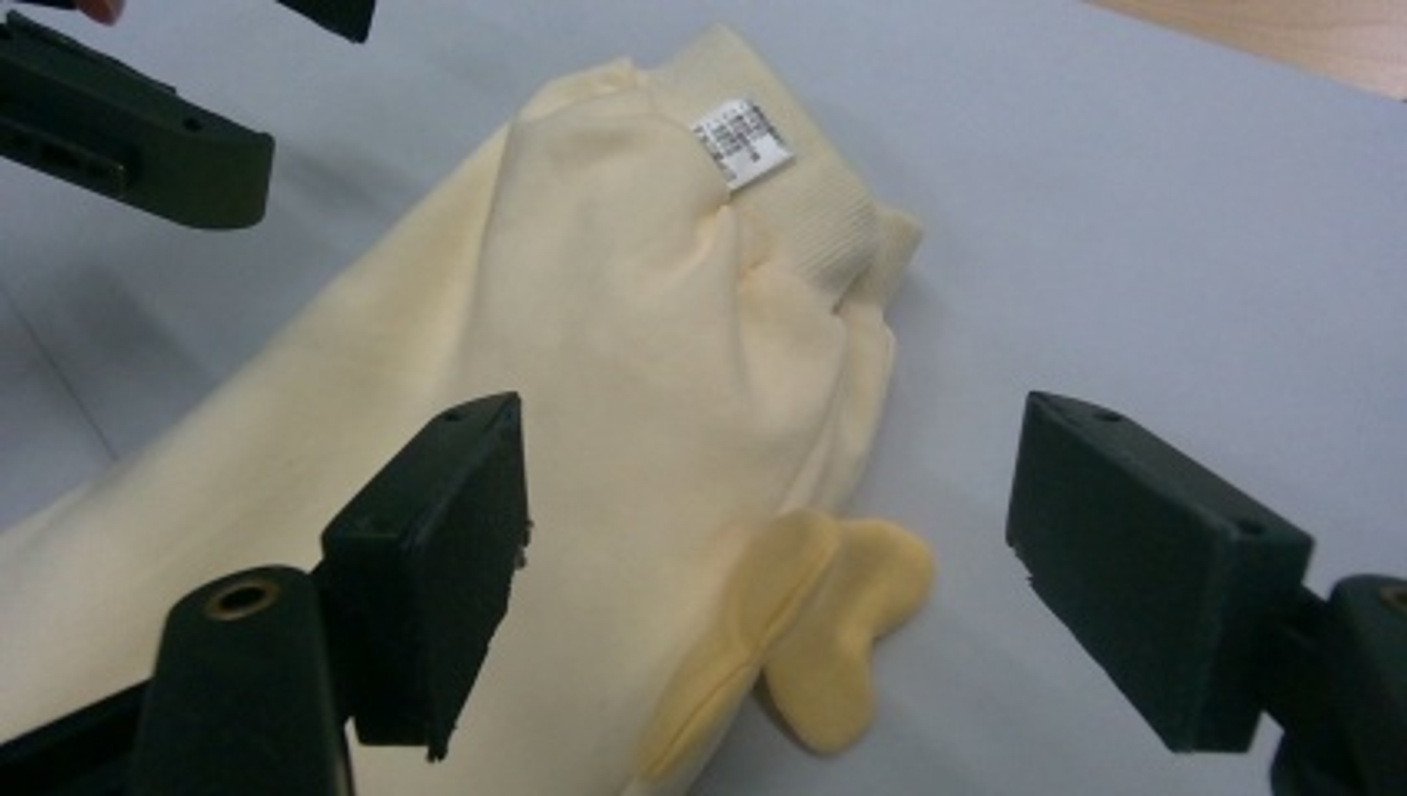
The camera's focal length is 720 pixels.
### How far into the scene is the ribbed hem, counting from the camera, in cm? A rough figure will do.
Roughly 15cm

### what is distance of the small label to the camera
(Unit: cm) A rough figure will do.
Roughly 16cm

